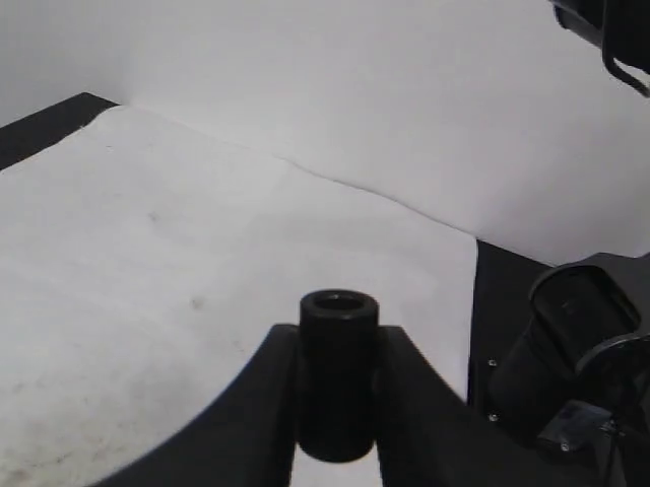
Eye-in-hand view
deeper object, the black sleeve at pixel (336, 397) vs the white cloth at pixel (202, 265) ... The white cloth.
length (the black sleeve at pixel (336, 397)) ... 3.5 centimetres.
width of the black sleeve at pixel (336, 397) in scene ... 1.5 centimetres.
